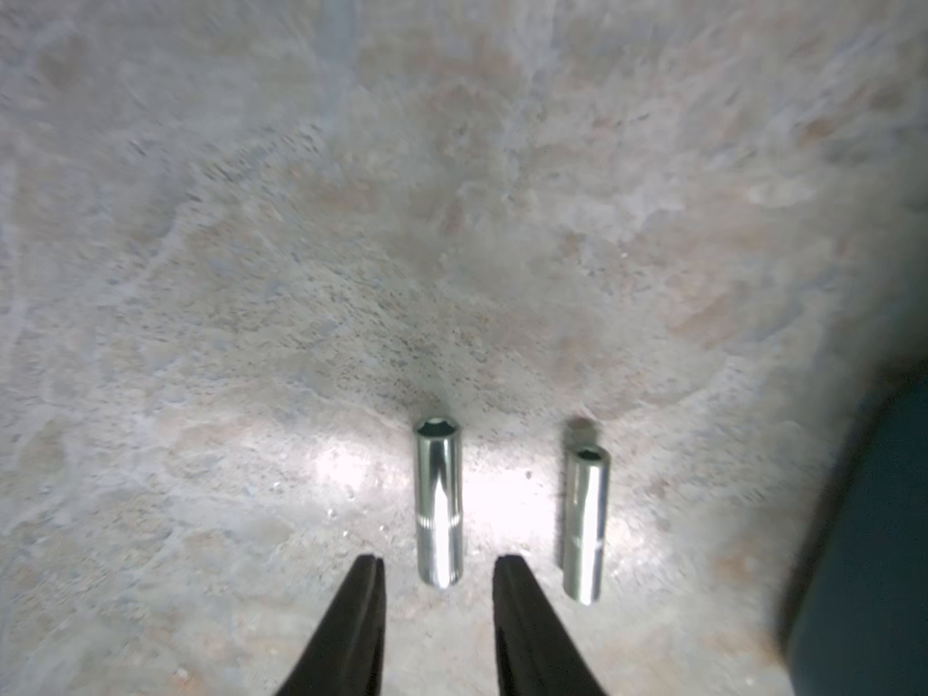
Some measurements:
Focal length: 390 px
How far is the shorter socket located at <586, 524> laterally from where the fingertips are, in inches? 1.7in right.
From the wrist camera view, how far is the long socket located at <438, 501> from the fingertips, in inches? About 1.1in.
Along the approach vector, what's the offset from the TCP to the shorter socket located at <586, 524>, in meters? About 0.019m.
